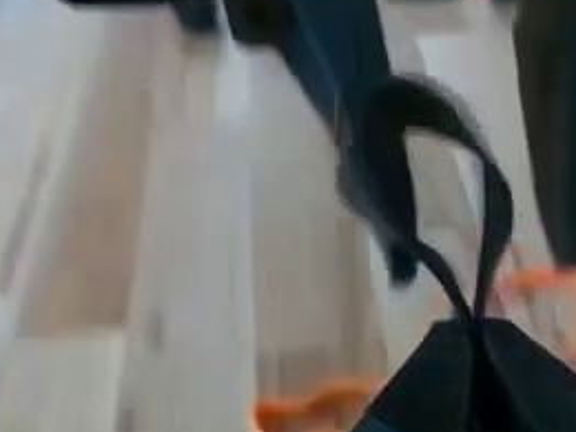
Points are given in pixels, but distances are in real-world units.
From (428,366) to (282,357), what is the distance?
164 millimetres

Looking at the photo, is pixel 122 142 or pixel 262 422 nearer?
pixel 262 422

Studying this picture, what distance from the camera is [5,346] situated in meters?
0.262

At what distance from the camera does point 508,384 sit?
0.078 m

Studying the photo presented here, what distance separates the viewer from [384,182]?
0.115m

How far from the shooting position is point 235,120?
342 millimetres

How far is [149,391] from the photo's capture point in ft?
0.793

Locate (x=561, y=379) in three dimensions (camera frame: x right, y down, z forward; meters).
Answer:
(0.031, 0.019, 0.079)

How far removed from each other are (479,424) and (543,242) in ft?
0.645

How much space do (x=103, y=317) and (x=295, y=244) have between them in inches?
2.89

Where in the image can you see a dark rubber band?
(439, 191)

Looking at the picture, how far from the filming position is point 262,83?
0.361m

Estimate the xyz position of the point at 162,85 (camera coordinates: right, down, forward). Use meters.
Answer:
(-0.059, -0.064, 0.368)

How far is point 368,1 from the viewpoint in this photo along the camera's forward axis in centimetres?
13.5

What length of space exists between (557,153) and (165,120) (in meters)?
0.238

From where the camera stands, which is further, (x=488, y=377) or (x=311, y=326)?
(x=311, y=326)

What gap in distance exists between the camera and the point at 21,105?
1.197 feet
